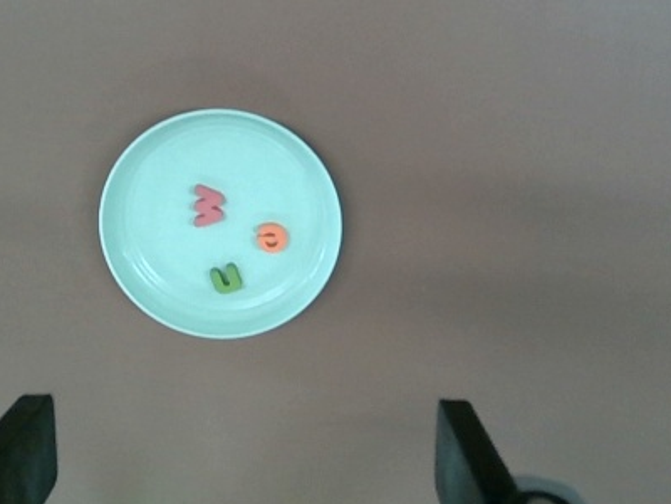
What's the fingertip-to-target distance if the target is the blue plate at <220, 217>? Estimated at 0.389 m.
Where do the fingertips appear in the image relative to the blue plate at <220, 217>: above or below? The fingertips appear below the blue plate at <220, 217> in the image.
